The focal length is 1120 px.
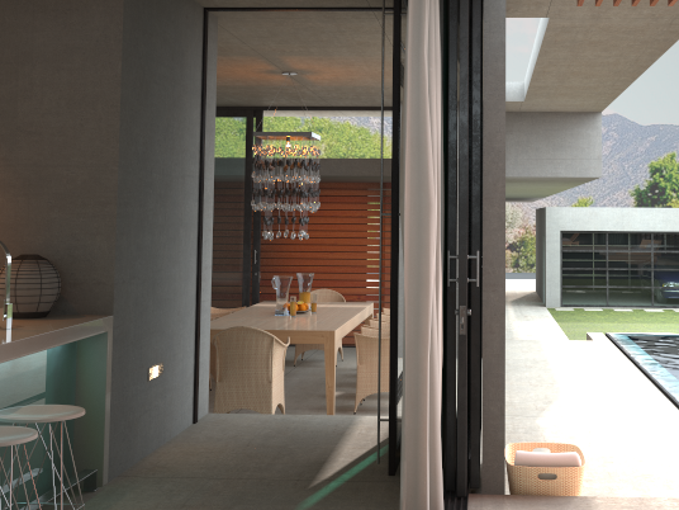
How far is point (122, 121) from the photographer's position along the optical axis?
21.0ft

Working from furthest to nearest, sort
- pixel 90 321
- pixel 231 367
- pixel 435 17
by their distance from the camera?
1. pixel 231 367
2. pixel 90 321
3. pixel 435 17

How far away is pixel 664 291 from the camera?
30.8m

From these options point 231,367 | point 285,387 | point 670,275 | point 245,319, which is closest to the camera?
point 231,367

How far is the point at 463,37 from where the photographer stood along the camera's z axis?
19.4 feet

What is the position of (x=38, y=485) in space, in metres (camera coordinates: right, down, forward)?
(-1.48, 1.12, 5.90)

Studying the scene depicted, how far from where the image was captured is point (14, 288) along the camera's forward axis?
6091 mm

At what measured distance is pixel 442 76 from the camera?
20.1 feet

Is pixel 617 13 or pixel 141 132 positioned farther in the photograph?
pixel 617 13

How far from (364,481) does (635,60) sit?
5.62 meters

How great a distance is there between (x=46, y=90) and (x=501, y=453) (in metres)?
3.22

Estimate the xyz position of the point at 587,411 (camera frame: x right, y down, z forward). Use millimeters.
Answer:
(2290, 1439, 10436)

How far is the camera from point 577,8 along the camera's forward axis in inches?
305

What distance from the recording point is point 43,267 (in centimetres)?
616

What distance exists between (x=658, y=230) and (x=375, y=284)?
14321 mm

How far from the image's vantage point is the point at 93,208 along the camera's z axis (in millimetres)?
6381

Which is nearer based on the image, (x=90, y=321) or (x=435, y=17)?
(x=435, y=17)

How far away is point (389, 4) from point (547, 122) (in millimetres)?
8168

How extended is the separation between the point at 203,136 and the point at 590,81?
5.49 meters

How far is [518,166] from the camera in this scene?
15602 millimetres

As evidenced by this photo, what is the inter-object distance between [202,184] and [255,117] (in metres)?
7.48

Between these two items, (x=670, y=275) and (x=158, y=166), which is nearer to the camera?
(x=158, y=166)

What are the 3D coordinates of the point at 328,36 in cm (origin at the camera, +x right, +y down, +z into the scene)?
(-9, -182, 924)
